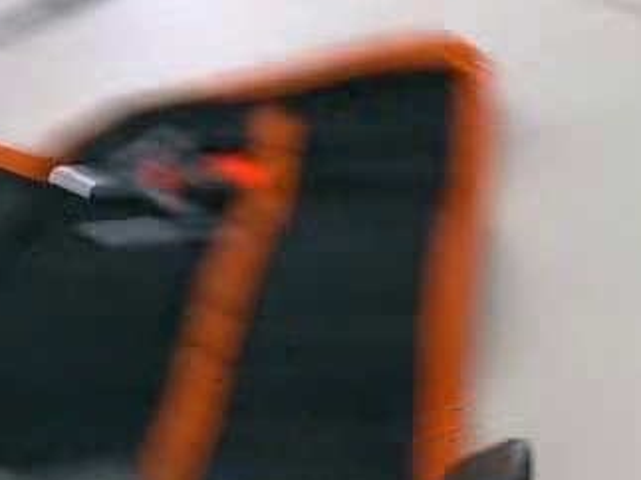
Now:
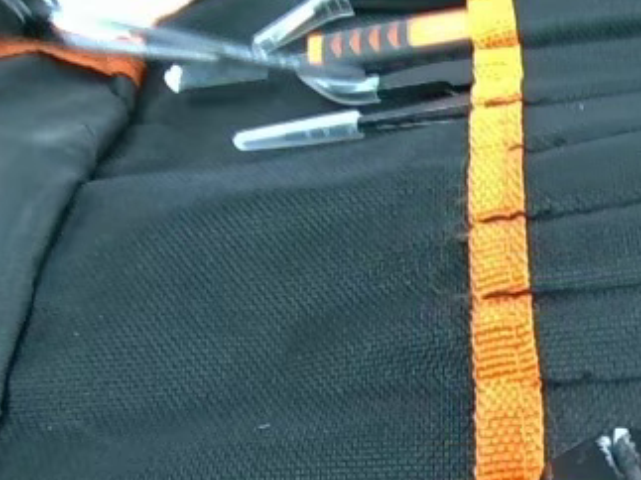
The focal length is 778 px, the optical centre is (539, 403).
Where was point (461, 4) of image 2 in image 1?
[248, 162]
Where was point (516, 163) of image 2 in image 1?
[234, 276]
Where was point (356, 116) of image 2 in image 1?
[154, 234]
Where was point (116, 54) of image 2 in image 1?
[20, 172]
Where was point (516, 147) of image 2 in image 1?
[240, 265]
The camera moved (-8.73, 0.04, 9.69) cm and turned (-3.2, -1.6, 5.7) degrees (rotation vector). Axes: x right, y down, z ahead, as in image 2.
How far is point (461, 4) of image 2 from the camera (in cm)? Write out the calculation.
Match in image 1: (248, 162)
Lens distortion: small
Without the rotation = (248, 162) rotated by (3.2, 1.6, -5.7) degrees = (243, 146)
Disparity in x = 243 - 461 = -218 px
Pixels from centre = 243 - 539 = -296 px
Depth = (focal length · move right - pixels from centre · move ahead) / disparity = (778 · (-8.73) - (-296) · 9.69) / (-218) = (-6791.94 - (-2868.24)) / (-218) = -3923.7 / (-218) = 18.0 cm
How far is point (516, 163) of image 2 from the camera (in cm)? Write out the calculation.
Match in image 1: (234, 276)
Lens distortion: small
Without the rotation = (234, 276) rotated by (3.2, 1.6, -5.7) degrees = (243, 263)
Disparity in x = 243 - 516 = -273 px
Pixels from centre = 243 - 539 = -296 px
Depth = (focal length · move right - pixels from centre · move ahead) / disparity = (778 · (-8.73) - (-296) · 9.69) / (-273) = (-6791.94 - (-2868.24)) / (-273) = -3923.7 / (-273) = 14.4 cm
